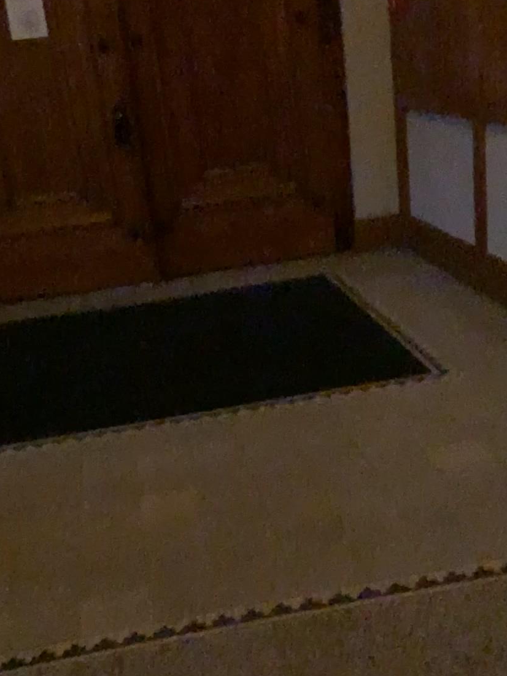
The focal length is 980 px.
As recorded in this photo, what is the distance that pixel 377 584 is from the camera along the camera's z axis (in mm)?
2620

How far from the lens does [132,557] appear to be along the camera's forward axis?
9.60 ft

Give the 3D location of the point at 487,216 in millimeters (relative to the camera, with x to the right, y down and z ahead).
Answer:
(1169, -602, 4996)

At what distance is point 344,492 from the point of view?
3.16 meters

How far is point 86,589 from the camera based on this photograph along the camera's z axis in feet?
9.11

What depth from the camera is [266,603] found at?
260 cm

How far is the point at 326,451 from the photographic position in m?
3.49

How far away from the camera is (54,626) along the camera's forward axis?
8.56 ft

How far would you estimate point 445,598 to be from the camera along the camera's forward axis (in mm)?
2518

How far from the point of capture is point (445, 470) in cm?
323

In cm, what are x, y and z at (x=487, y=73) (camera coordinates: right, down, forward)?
(111, -124, 478)
